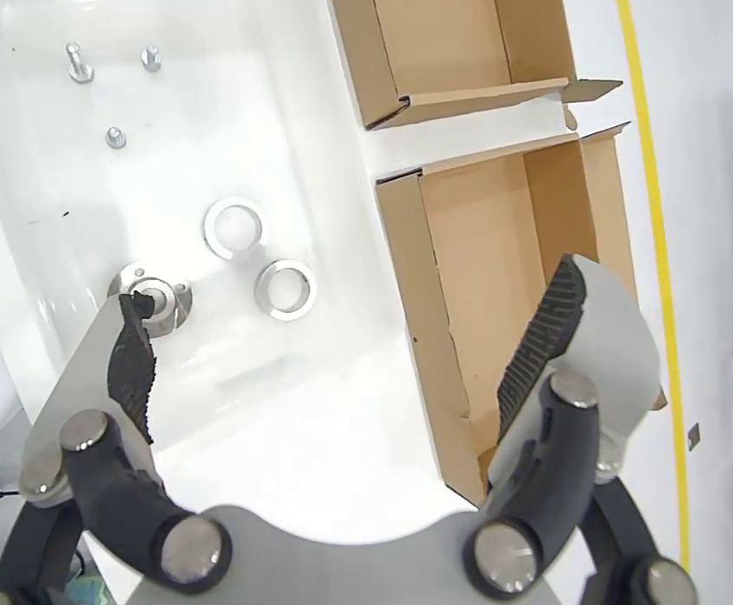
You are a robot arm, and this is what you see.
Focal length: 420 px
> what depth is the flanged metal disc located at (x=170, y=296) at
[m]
0.30 m
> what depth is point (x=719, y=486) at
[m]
2.52 m
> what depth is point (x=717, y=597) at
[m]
2.78 m
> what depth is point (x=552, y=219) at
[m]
0.47 m
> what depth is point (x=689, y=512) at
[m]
2.38 m
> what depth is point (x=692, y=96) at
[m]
1.97 m
